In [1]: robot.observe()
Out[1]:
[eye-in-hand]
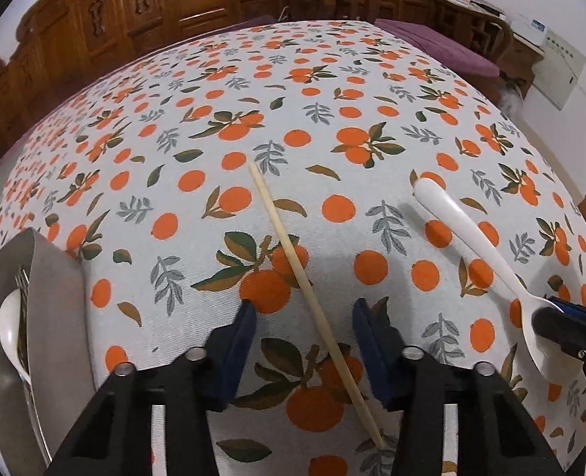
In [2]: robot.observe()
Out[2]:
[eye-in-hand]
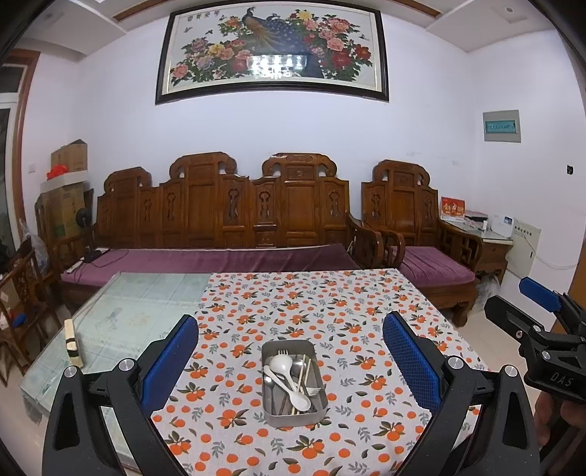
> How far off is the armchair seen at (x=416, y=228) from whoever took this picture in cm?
164.2 cm
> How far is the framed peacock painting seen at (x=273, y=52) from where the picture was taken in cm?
131.0 cm
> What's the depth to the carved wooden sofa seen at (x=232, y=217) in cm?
156.8 cm
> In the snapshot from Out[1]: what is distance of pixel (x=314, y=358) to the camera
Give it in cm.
11.5 cm
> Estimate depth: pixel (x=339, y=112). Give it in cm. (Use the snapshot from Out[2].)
149.6 cm
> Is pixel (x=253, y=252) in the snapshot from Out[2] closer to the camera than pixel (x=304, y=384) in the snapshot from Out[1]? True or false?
false
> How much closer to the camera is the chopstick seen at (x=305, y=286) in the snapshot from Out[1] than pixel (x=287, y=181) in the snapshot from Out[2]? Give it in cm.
144.6 cm
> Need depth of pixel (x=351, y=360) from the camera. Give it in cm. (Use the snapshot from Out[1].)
11.3 cm
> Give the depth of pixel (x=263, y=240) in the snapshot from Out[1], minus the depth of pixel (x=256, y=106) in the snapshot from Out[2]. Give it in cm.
-130.8 cm
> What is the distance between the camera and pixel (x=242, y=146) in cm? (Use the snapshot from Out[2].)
153.3 cm
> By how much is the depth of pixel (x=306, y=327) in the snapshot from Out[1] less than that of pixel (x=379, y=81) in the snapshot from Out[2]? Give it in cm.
128.7 cm
